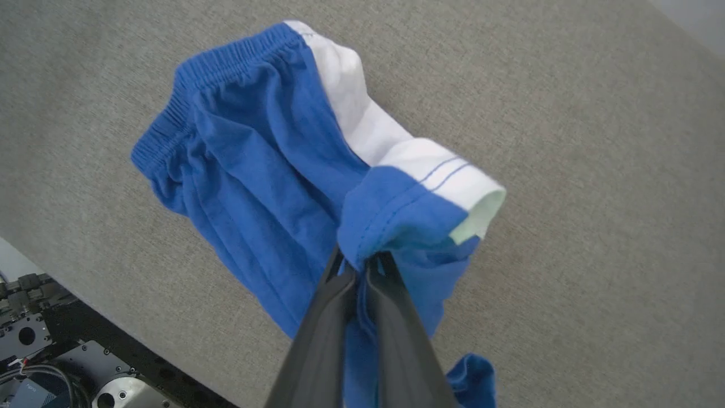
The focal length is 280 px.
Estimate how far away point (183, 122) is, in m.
0.154
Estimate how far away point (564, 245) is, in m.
0.195
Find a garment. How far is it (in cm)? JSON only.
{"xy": [255, 170], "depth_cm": 15.2}
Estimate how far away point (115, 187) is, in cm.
18.6
